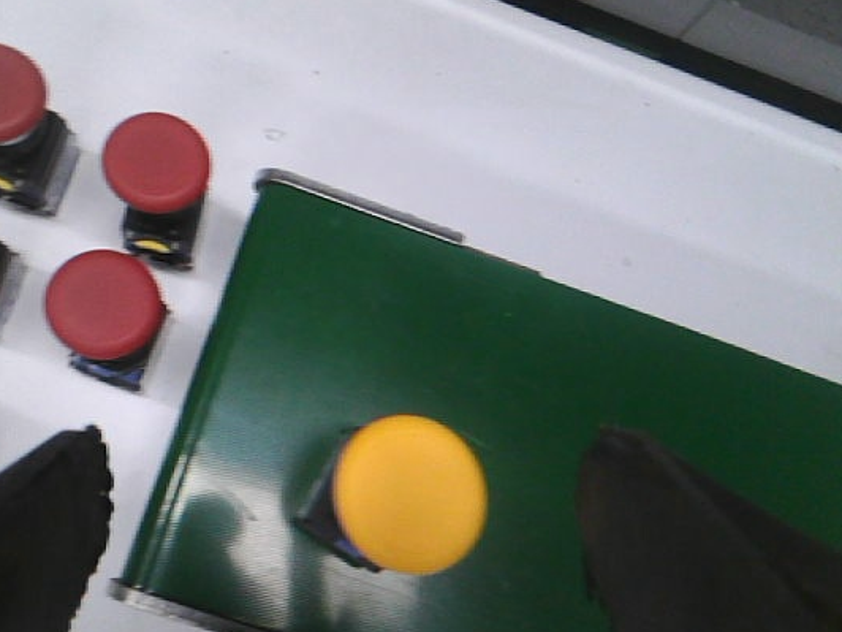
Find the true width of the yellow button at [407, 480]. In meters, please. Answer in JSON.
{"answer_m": 0.040}

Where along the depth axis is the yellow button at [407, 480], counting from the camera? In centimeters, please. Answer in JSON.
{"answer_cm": 19.7}

